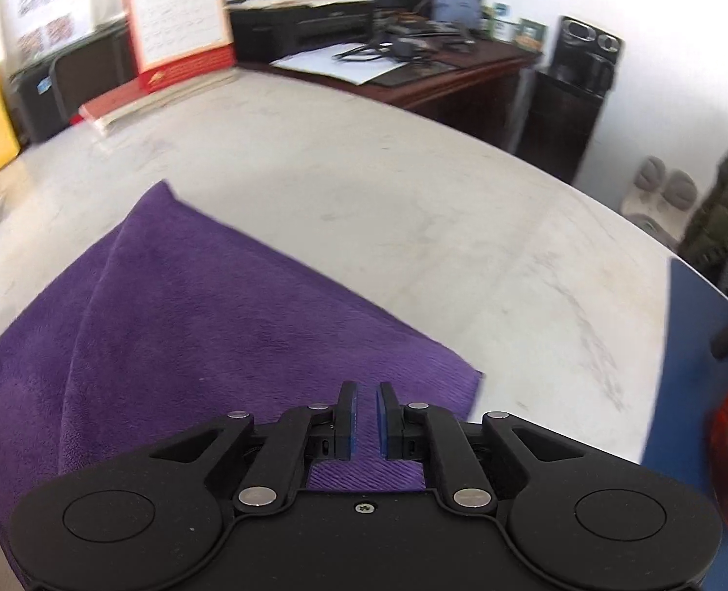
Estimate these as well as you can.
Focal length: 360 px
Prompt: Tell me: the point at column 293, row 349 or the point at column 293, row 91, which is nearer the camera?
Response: the point at column 293, row 349

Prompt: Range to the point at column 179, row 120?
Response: 43.6 centimeters

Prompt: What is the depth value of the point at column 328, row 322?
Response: 22.4 centimeters

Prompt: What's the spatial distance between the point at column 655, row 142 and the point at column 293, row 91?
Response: 158.3 centimeters

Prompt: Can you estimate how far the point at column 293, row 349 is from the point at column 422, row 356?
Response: 7.6 centimeters

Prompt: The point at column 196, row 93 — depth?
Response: 50.1 centimeters

